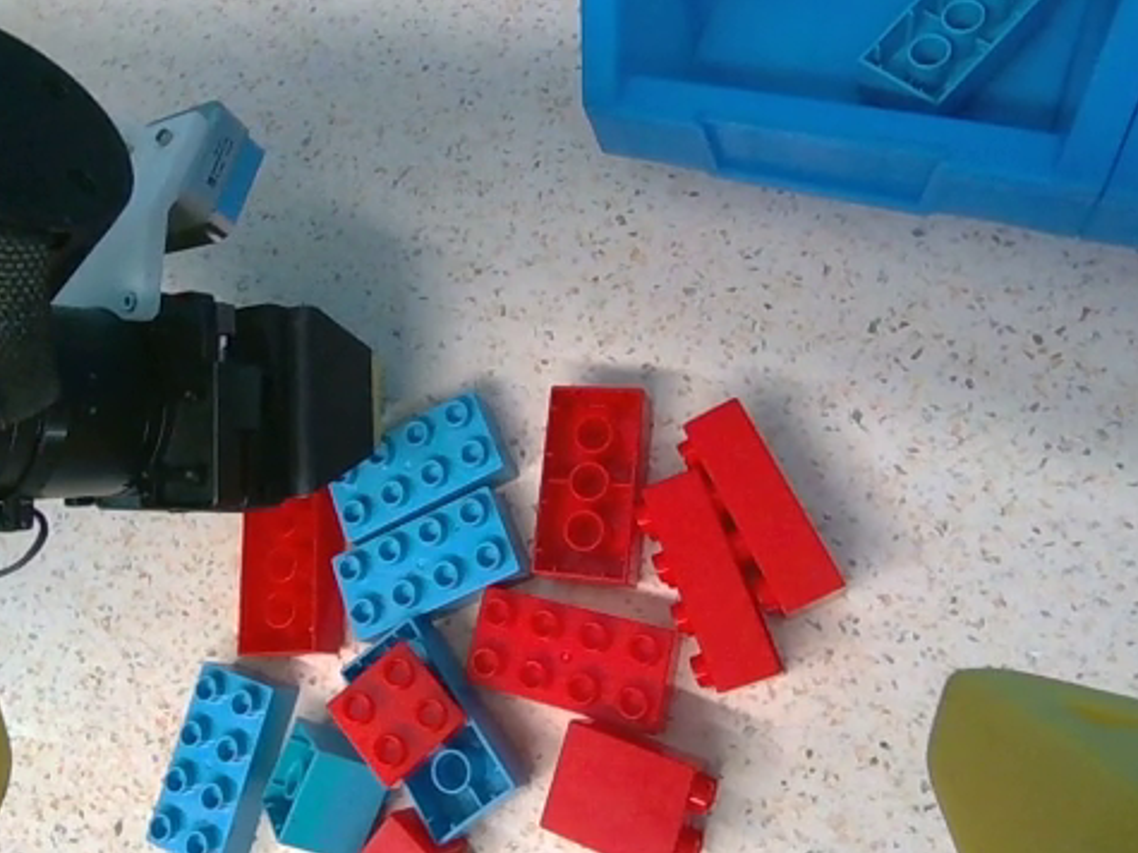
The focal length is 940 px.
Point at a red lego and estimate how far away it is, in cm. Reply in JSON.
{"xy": [552, 652], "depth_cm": 29.7}
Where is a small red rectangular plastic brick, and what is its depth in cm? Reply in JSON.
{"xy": [600, 425], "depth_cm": 31.3}
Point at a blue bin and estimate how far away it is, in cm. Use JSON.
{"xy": [739, 13], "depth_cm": 36.2}
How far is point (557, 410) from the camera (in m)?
0.32
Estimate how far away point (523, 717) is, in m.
0.31
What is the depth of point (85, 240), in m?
0.19
